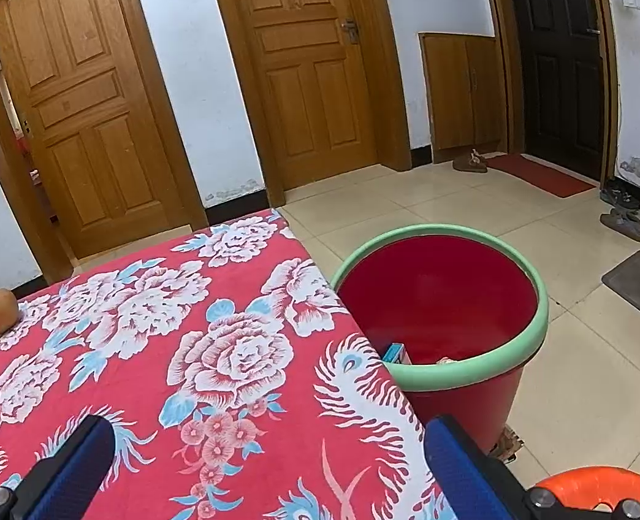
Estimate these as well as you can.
Input: How far from the camera would you say the spot at (153,18) is? No need to be exact.
Output: 143 cm.
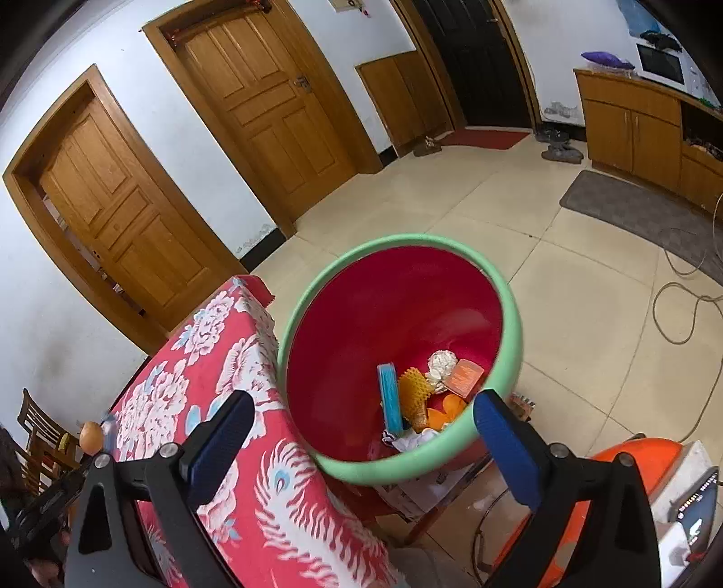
Input: How far from the camera would you say the spot at (478,221) is? No need to be exact.
Output: 111 cm.
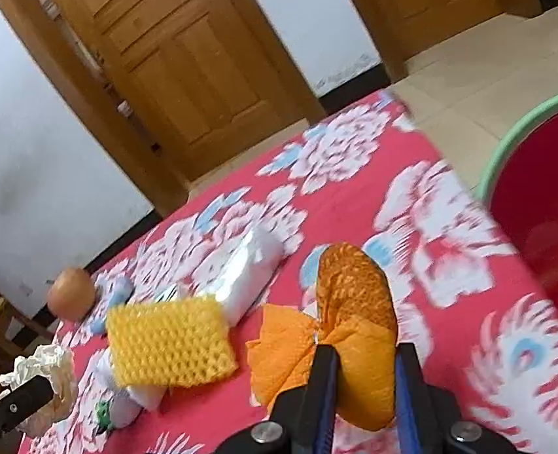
Input: How far from the camera would you say the spot at (216,263) is? No need to be exact.
Output: 36 cm.
